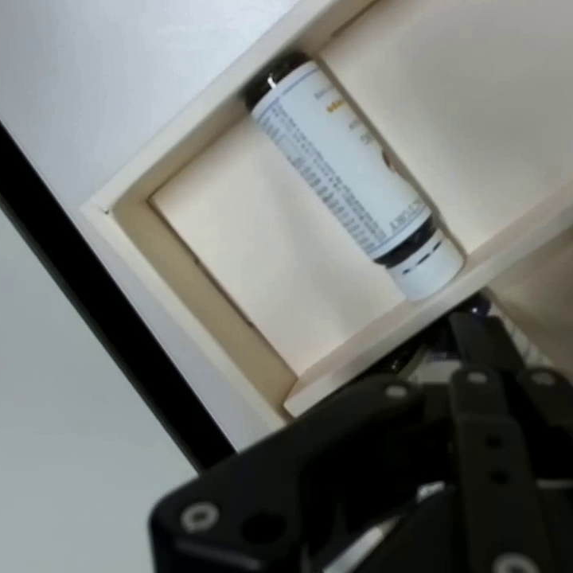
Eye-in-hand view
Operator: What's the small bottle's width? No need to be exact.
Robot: approximately 2cm
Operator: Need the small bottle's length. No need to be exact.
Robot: approximately 8cm
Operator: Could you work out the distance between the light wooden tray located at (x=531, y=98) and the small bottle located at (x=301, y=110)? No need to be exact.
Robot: approximately 7cm
